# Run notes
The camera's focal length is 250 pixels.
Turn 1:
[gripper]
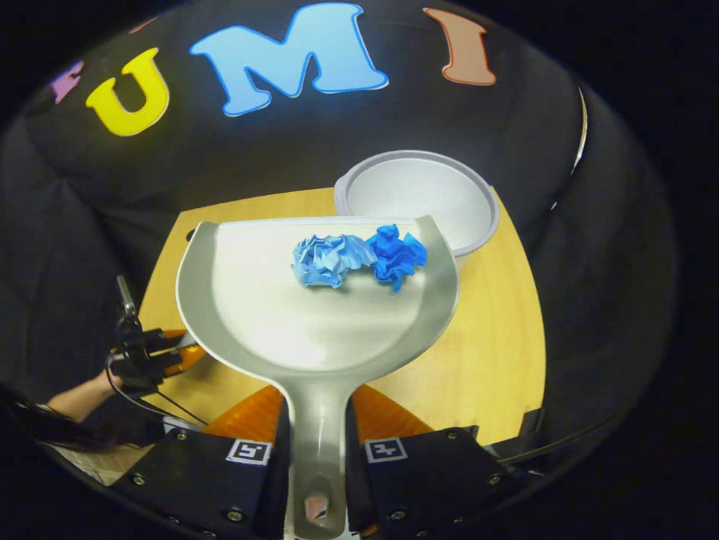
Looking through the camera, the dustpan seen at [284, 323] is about 15 cm away.
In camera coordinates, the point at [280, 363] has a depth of 14 cm.
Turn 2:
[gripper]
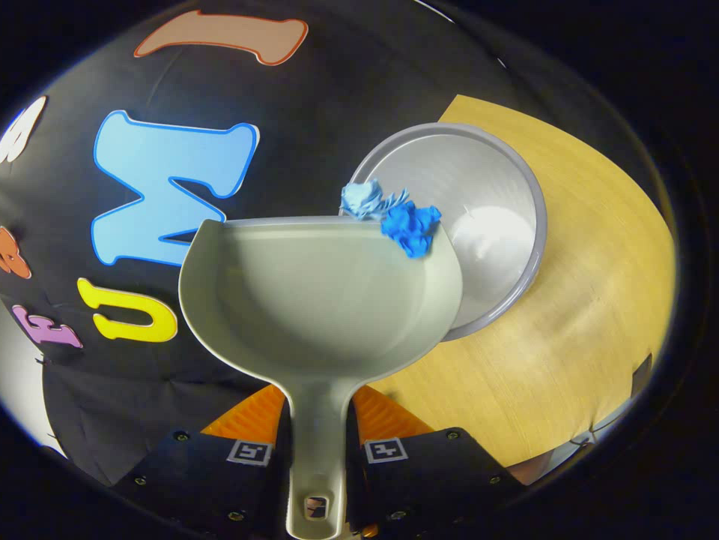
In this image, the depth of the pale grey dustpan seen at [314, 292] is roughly 16 cm.
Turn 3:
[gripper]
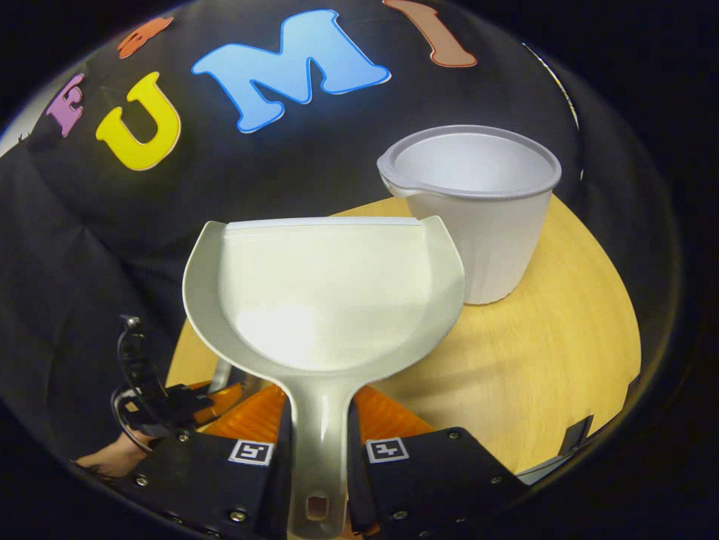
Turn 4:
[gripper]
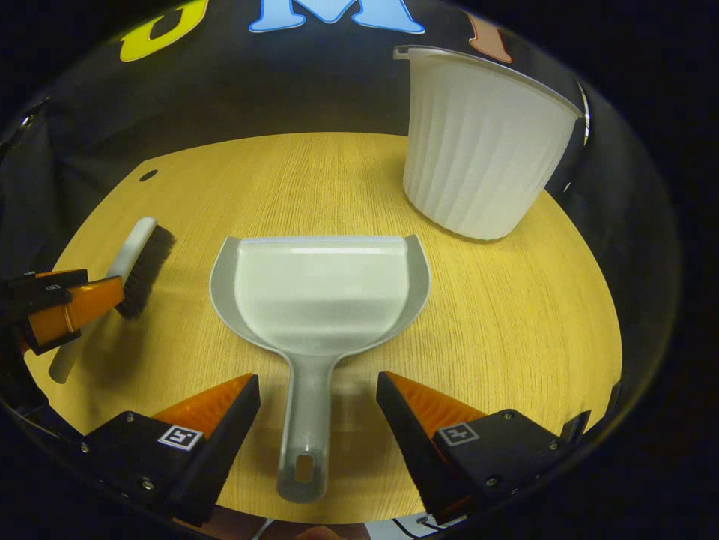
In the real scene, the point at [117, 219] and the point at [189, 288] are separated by 31 cm, point to point.
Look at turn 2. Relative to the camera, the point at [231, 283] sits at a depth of 16 cm.
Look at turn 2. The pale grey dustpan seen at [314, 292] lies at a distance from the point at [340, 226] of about 6 cm.
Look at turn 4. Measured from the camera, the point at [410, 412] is 10 cm away.
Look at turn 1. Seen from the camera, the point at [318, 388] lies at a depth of 11 cm.
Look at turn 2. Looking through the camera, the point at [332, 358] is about 15 cm away.
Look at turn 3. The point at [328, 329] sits 15 cm from the camera.
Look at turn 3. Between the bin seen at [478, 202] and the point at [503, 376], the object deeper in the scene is the point at [503, 376].
